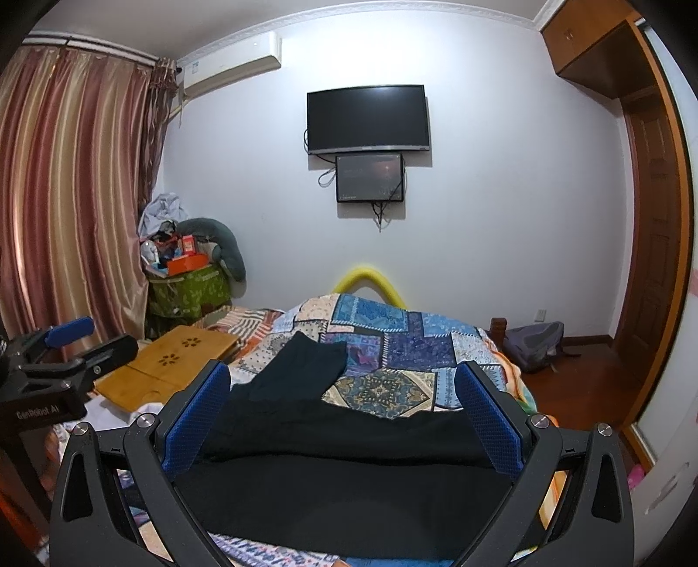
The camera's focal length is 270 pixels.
**Question:** Does pixel (x=412, y=120) fall at a range of less than 0.8 metres from the camera? Write 1 for yes and 0 for no.
**Answer:** 0

**Question:** Along the viewing direction, how far away is pixel (x=278, y=329)?
**Answer:** Around 0.90 metres.

**Question:** How much distance separates the camera from pixel (x=158, y=255)?
**Answer:** Around 1.59 metres.

**Question:** Could you figure out which of pixel (x=237, y=415) and pixel (x=366, y=471) is farther away?
**Answer:** Pixel (x=237, y=415).

**Question:** From the camera, how far is pixel (x=188, y=147)?
**Answer:** Around 1.65 metres.

**Question:** At what distance from the camera does pixel (x=113, y=247) appear?
**Answer:** Around 1.28 metres.

**Question:** Calculate the distance from pixel (x=188, y=147) to pixel (x=158, y=255).
**Answer:** Around 0.88 metres.

